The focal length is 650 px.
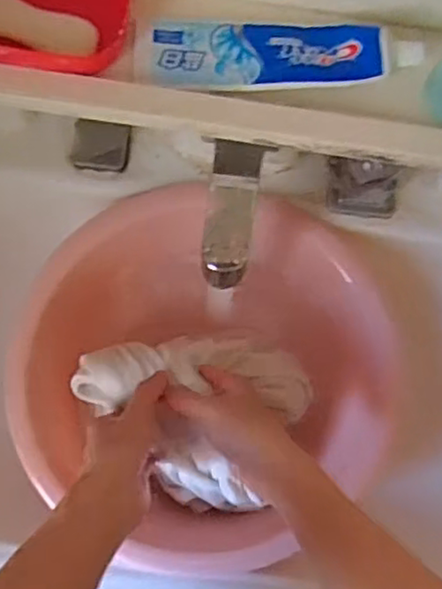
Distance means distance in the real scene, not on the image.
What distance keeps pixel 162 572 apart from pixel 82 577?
0.179m

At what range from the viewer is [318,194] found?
574mm

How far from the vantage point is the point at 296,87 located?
43.0 centimetres

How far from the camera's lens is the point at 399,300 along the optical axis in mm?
598

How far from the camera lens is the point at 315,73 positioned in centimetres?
42.7

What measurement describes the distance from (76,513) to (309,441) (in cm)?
29.6

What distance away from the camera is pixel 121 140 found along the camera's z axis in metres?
0.563

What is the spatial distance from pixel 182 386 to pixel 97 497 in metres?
0.121

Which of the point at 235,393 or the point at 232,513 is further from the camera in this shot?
the point at 232,513

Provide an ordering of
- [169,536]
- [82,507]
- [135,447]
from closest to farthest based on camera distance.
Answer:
1. [82,507]
2. [135,447]
3. [169,536]

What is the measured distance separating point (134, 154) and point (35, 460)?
27.6 centimetres

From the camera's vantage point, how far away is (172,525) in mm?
573

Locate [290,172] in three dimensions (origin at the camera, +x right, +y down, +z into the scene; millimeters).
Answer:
(63, -110, 582)

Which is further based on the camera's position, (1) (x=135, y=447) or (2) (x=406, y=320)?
(2) (x=406, y=320)

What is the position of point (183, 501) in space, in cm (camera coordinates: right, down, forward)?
(-3.4, 18.4, 58.0)

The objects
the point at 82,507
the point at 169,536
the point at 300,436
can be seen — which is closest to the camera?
the point at 82,507

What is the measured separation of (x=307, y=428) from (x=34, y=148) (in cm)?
37.1

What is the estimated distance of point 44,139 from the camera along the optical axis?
57.8 cm

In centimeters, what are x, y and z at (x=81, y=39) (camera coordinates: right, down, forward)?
(-9.2, -16.9, 43.2)

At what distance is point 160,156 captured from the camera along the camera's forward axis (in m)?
0.580

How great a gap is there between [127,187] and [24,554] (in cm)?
31.8

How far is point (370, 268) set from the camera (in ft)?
1.931

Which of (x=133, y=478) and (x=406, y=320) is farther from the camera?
(x=406, y=320)
